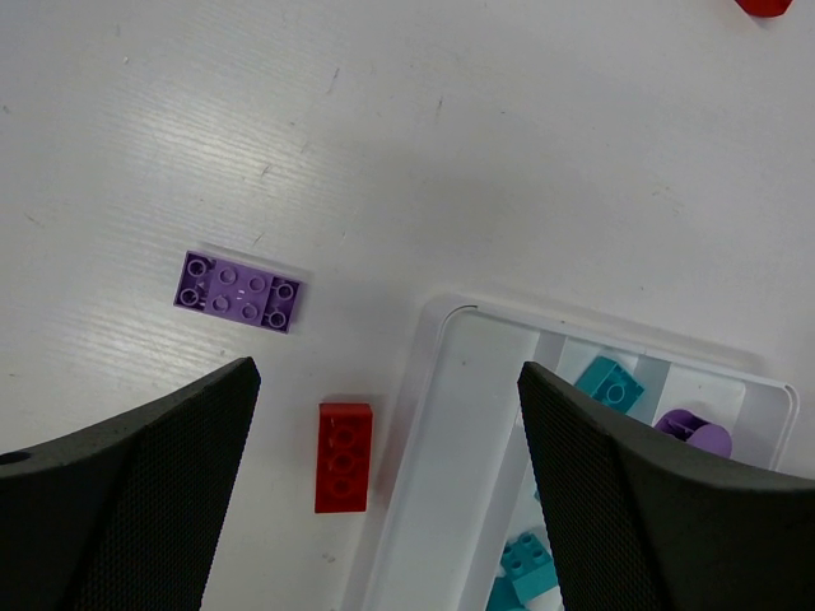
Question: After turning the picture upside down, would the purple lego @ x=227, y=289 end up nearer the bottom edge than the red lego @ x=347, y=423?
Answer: yes

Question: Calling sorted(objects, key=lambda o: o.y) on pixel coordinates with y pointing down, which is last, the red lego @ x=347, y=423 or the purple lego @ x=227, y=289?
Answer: the red lego

